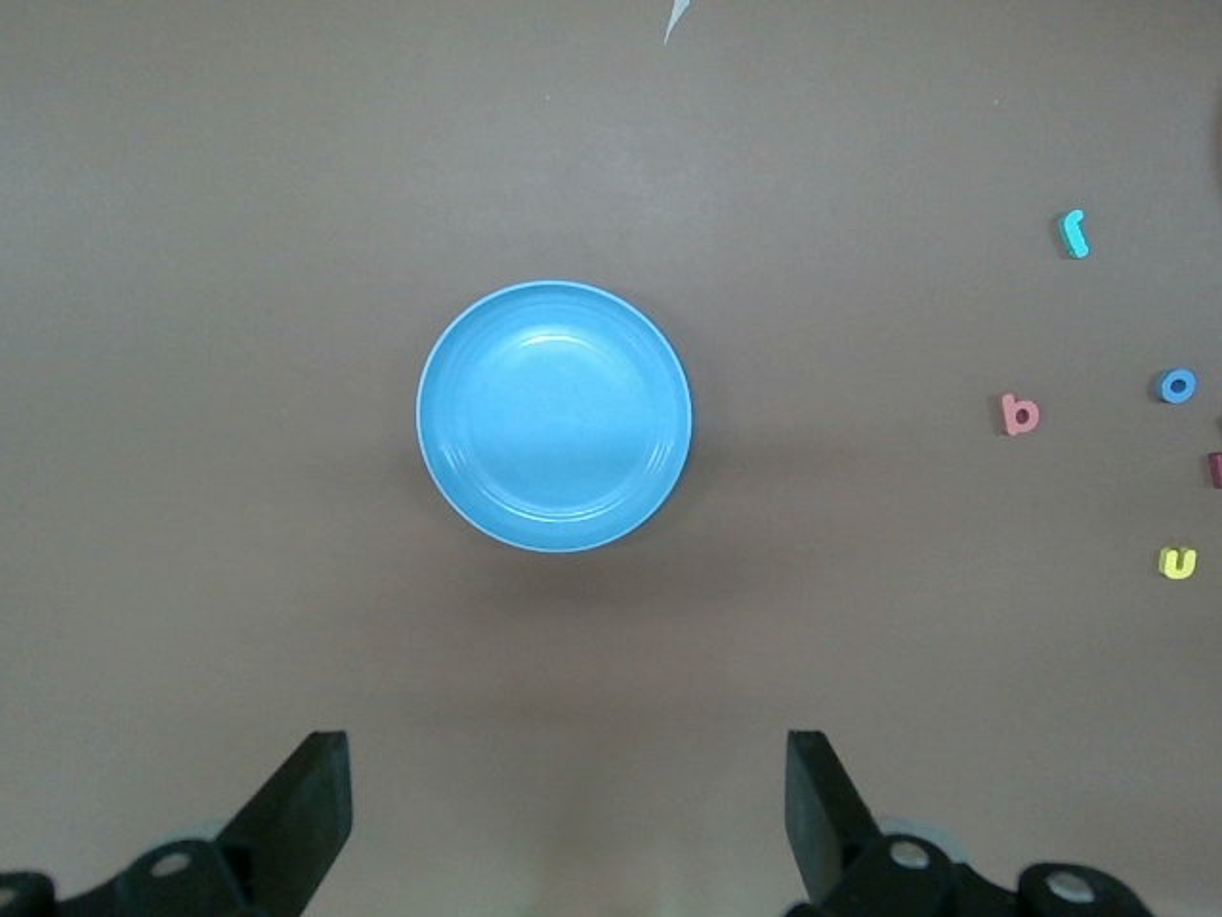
Give me the width of the blue plate, please. Answer in inches.
approximately 7.7 inches

